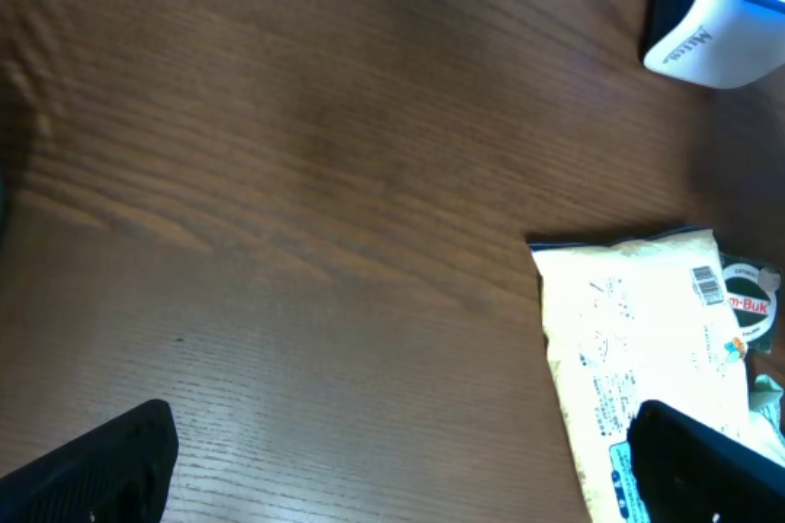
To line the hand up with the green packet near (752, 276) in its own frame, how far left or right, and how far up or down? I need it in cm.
right by 25.1 centimeters, down by 8.3 centimeters

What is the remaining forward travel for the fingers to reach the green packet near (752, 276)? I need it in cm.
~22.4 centimeters

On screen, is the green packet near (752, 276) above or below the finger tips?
above

